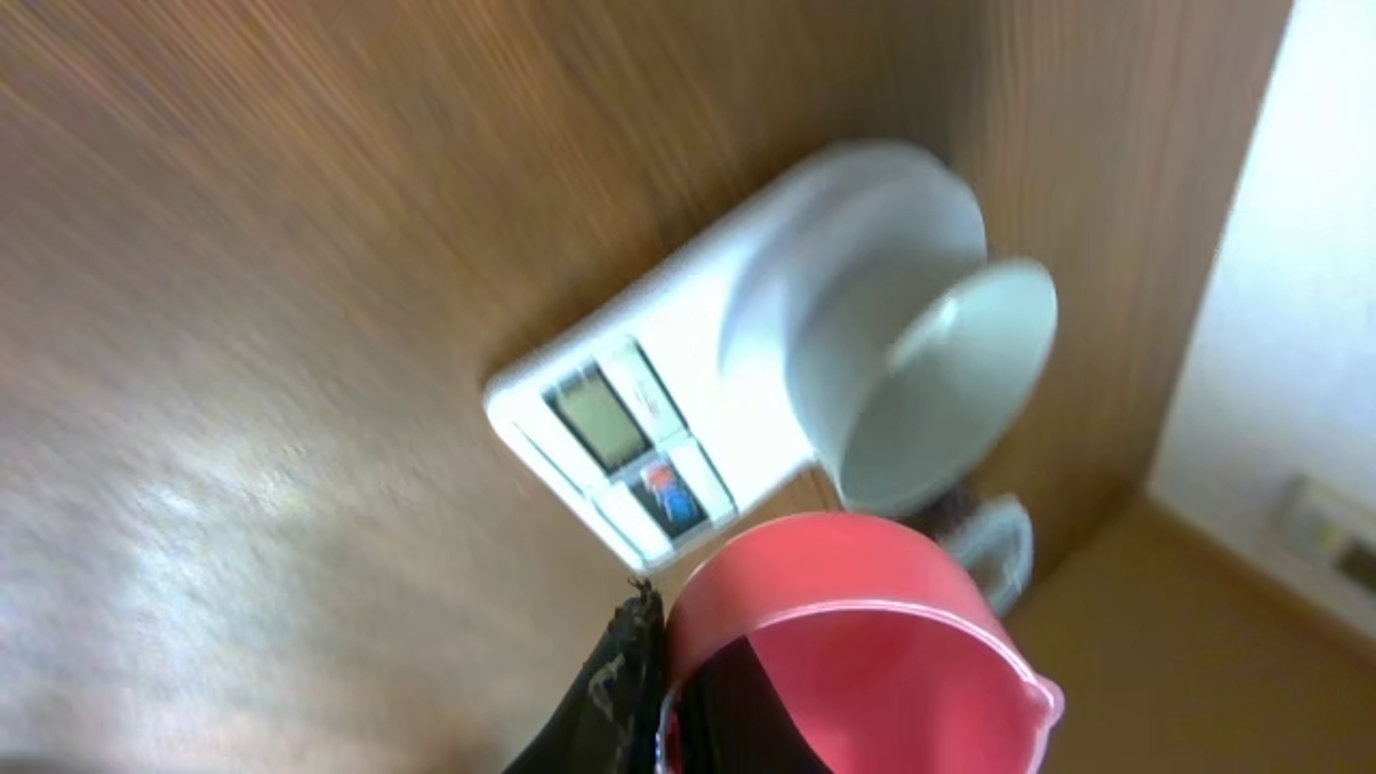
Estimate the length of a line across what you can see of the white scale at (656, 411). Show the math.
True size ~ 21.9 cm
Edge pixels: (567, 504), (978, 215)
Apparent size = sqrt((978 - 567)**2 + (504 - 215)**2) = 502 px
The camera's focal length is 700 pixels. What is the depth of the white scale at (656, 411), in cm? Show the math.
Depth = focal length * true size / apparent size = 700 * 21.9 / 502 = 30.5 cm
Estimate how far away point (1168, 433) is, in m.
0.834
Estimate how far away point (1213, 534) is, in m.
0.902
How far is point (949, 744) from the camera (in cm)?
10.1
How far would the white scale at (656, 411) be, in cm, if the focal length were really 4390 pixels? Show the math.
Depth = focal length * true size / apparent size = 4390 * 21.9 / 502 = 191.5 cm
